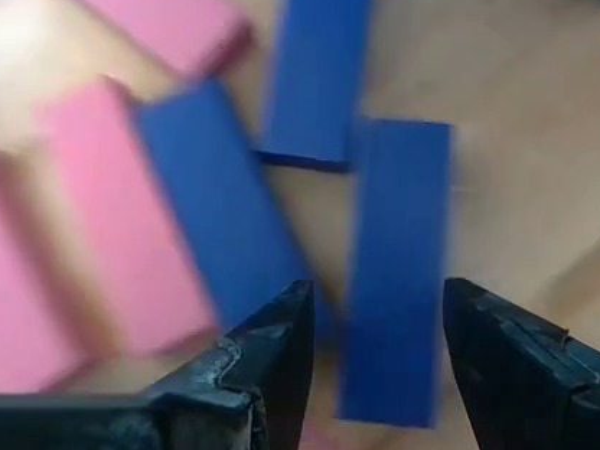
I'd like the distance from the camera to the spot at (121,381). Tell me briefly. I'd say 4.7in.
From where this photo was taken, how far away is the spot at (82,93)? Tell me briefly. The depth is 4.9in.
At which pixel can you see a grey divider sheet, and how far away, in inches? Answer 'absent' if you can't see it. absent
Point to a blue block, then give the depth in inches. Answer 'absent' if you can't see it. (393,268), 4.1in
